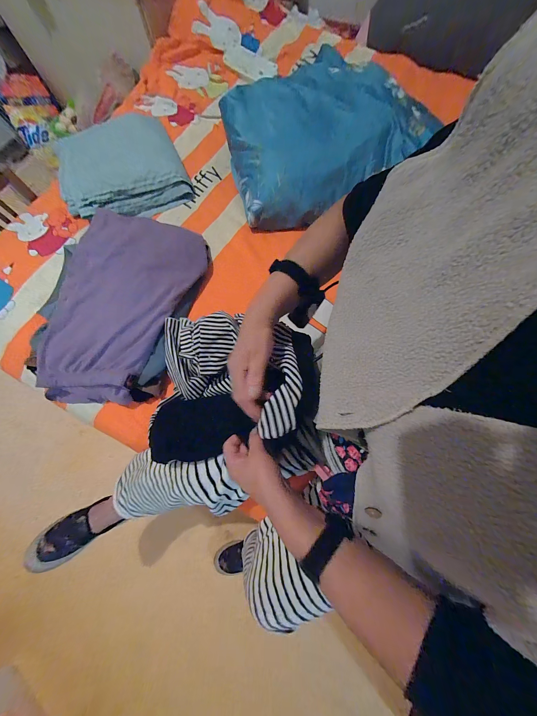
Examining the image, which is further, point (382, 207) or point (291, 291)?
point (291, 291)

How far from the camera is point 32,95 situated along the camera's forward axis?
135.9 centimetres

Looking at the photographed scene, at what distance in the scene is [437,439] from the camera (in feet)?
0.588

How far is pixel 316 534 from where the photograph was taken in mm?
276

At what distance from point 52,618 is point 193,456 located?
3.532 ft

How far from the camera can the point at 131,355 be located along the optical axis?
519 millimetres

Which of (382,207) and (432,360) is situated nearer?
(432,360)

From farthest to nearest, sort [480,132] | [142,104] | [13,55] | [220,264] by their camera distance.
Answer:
1. [13,55]
2. [142,104]
3. [220,264]
4. [480,132]

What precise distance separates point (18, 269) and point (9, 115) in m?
1.581

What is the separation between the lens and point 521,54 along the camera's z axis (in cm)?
14.1

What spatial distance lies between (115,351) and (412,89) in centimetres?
123.3

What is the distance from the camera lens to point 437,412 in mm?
182

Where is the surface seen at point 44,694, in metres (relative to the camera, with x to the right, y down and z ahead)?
(-0.686, 1.034, 0.746)

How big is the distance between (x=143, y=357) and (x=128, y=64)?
1242mm

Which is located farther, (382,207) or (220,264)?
(220,264)

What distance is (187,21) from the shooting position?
818mm

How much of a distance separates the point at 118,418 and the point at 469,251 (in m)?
0.659

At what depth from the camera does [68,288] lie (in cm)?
56.2

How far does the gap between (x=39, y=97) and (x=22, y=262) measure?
5.003 feet

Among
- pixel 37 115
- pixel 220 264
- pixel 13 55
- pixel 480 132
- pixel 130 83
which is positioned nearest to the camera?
pixel 480 132

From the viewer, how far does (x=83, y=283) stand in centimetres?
56.5

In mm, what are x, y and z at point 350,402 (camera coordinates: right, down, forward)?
(76, 41, 226)

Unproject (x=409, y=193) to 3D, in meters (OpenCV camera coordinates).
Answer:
(0.122, -0.143, 0.212)
